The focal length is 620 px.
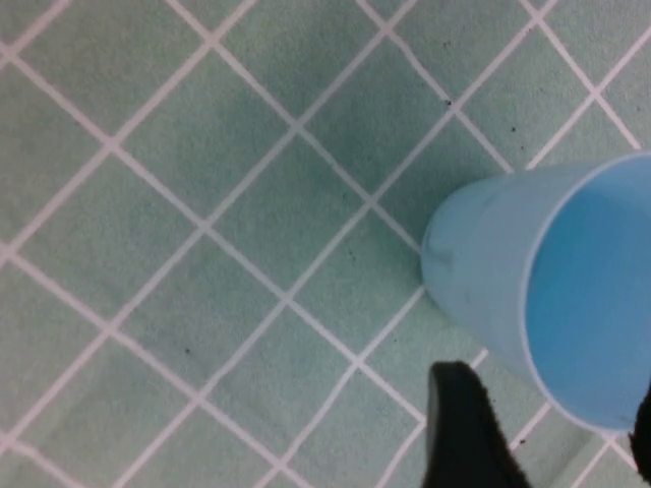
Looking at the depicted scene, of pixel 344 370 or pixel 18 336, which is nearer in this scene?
pixel 18 336

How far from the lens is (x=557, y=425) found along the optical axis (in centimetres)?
26.7

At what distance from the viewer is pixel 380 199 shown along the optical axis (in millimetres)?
231

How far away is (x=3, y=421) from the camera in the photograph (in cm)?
20.6

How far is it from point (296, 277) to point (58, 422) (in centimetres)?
9.4

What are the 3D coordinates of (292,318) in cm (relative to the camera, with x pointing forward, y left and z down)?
(22.8, 1.3, 2.5)

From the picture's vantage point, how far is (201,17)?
20.7 centimetres

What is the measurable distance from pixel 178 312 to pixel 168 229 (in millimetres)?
29

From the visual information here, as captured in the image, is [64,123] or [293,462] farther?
[293,462]

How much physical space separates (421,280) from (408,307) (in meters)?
0.012

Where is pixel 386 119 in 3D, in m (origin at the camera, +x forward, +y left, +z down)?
(0.228, -0.021, -0.048)

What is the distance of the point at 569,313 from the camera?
0.226 meters

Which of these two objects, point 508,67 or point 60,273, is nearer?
point 60,273

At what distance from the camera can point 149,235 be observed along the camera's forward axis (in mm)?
211

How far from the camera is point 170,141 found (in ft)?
0.685

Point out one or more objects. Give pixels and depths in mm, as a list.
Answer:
- cup (554, 305): 233 mm

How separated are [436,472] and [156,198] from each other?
15.7 centimetres

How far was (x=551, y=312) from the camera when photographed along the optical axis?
0.232 meters
